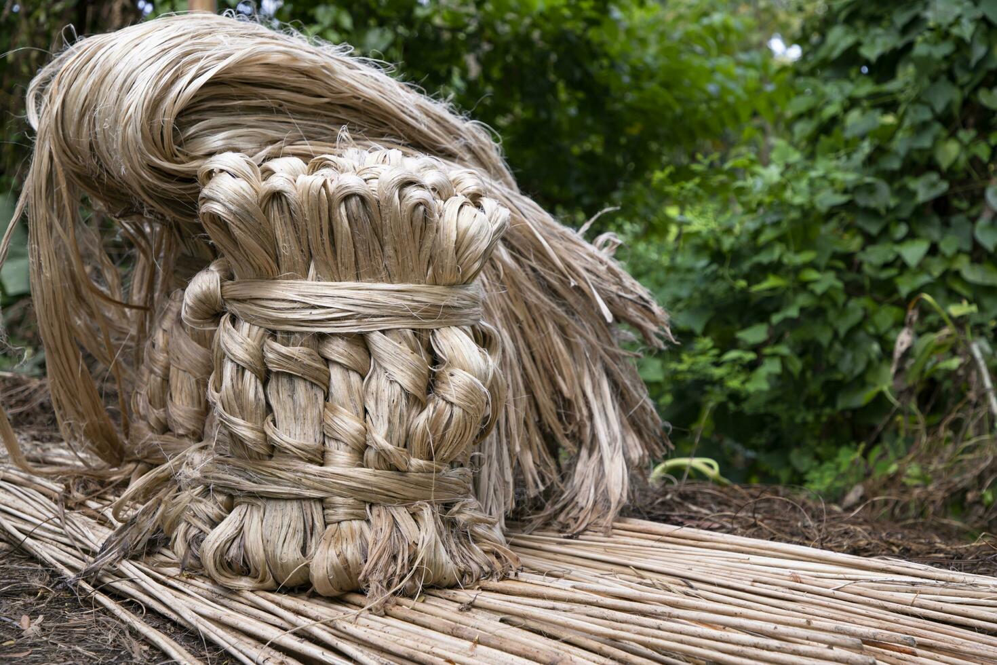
Input: the braided fiber knot at (342,373) how wide
Reply in plain English.
Output: From the image, the width of the braided fiber knot at (342,373) is estimated at 0.40 m.
Input: the loop of fiber at (254,148) how wide
Reply in plain English.
Output: Side to side, the width of the loop of fiber at (254,148) is about 0.65 m.
Input: Using depth, how far is the loop of fiber at (254,148) from the braided fiber knot at (342,373)? Reply in plain English.
Output: Between the loop of fiber at (254,148) and the braided fiber knot at (342,373), the distance is 0.36 m.
Input: Tell me the distance between the camera and the loop of fiber at (254,148). Reply in plain English.
Output: The camera sees the loop of fiber at (254,148) at a depth of 1.78 m.
Input: How far back from the lens is the braided fiber knot at (342,373)? Reply in plain English.
Output: The braided fiber knot at (342,373) lies at roughly 1.60 m from the camera.
